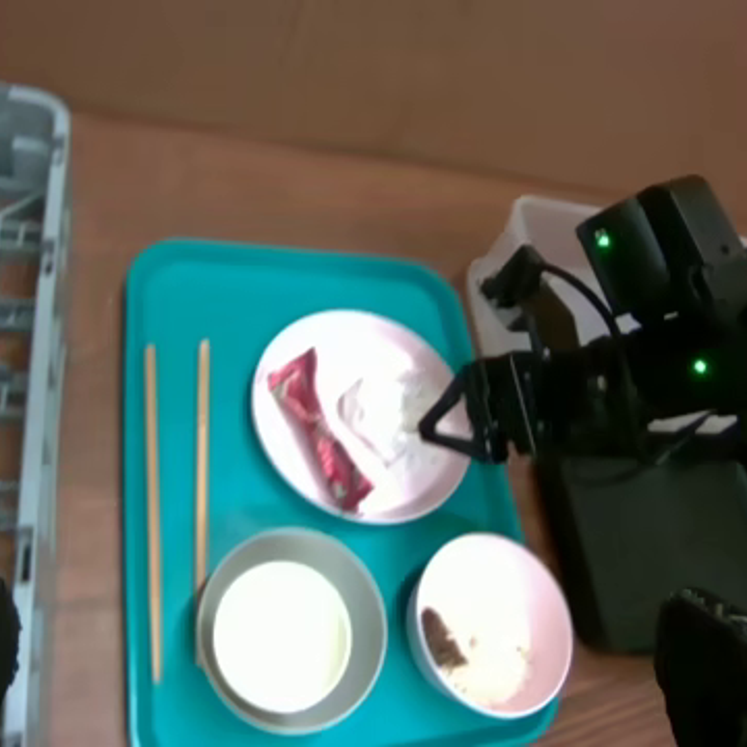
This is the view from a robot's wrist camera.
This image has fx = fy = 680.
**Question:** How broad is the bowl at pixel [488, 594]? Tell me briefly.
**Answer:** Something like 12 cm.

**Question:** Compute the depth of the plate at pixel [368, 349] in camera coordinates. Answer in a sentence.
**Answer:** It's about 59 cm away.

**Question:** So how far away from us is the bowl at pixel [488, 594] in this picture? Answer in a sentence.
**Answer:** That's 51 cm.

